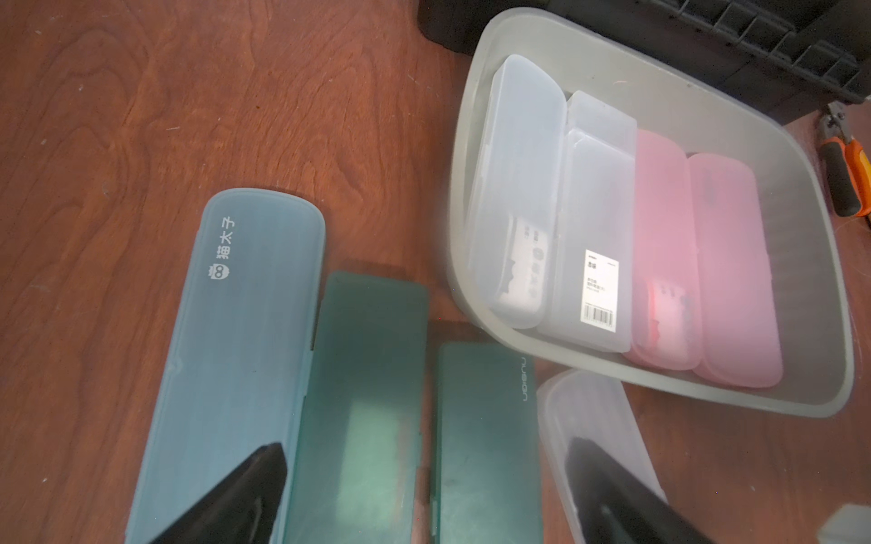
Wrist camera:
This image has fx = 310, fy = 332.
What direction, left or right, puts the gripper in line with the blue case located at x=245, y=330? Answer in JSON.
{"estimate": "left"}
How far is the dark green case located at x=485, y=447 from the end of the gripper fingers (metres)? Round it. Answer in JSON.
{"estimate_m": 0.11}
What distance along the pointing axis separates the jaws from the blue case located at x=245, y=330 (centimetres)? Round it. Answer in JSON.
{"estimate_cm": 9}
